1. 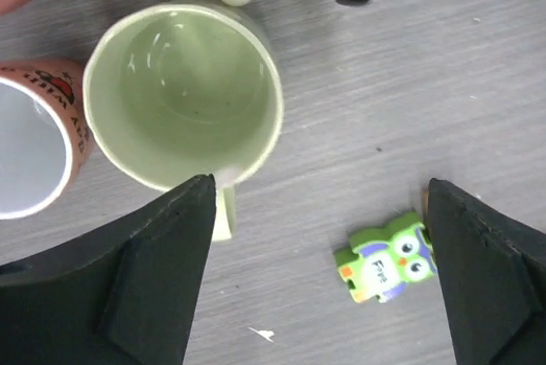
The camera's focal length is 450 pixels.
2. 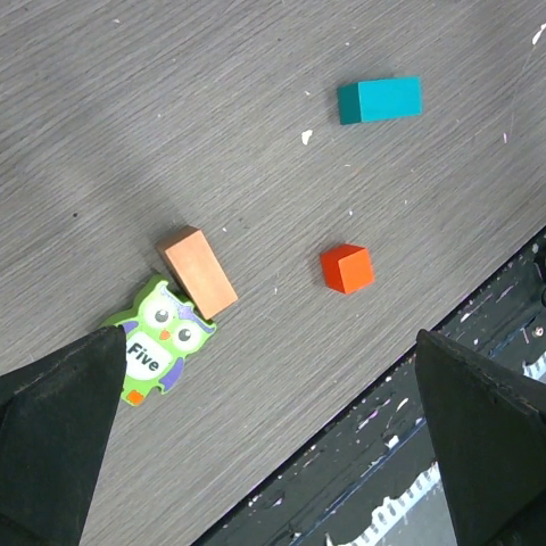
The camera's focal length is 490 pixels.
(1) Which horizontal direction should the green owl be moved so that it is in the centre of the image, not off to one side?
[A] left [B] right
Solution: [B]
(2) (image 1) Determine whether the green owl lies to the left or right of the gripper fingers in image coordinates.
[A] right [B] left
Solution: [A]
